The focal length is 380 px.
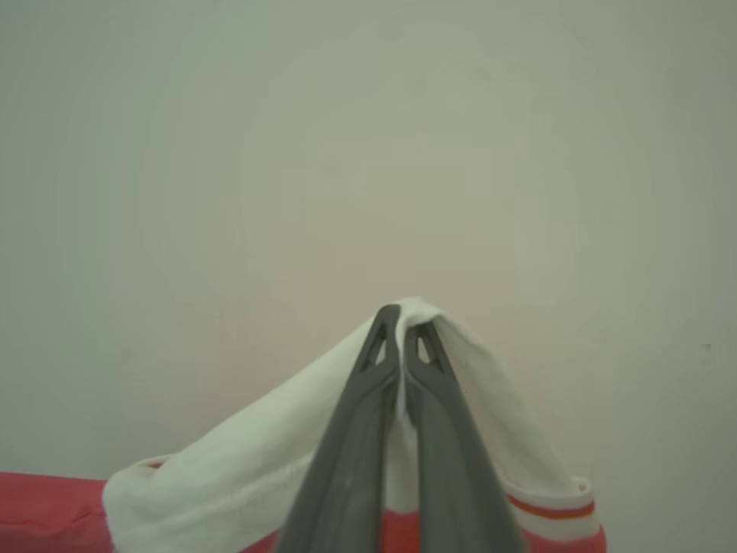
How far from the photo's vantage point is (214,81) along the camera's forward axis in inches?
12.70

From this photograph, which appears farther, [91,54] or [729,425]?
[91,54]

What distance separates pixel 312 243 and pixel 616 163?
0.241 meters

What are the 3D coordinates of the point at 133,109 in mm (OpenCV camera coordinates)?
(-192, -137, 340)

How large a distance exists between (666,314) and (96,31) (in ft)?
1.673

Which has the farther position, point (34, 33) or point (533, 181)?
point (34, 33)

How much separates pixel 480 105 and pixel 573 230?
0.379 feet

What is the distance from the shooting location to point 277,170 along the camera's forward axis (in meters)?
0.319

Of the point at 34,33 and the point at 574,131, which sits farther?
the point at 34,33

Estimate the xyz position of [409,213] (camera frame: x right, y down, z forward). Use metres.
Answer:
(0.033, -0.050, 0.299)

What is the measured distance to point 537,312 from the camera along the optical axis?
28.5 centimetres

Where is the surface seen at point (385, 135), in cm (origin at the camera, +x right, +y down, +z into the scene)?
(1.4, -10.7, 29.6)

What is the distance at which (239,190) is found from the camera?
0.328m

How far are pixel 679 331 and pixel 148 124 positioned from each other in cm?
45.6

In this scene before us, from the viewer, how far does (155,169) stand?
13.45 inches

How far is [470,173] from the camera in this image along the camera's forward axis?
285 millimetres

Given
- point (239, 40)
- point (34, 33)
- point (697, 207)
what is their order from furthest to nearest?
point (34, 33) → point (239, 40) → point (697, 207)

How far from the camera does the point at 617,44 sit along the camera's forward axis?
25.4cm

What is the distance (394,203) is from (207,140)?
16.1 cm

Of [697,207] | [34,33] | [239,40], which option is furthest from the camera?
[34,33]

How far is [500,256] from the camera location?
11.32 inches

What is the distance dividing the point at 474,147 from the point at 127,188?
0.954 ft

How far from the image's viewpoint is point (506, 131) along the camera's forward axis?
27.7 cm
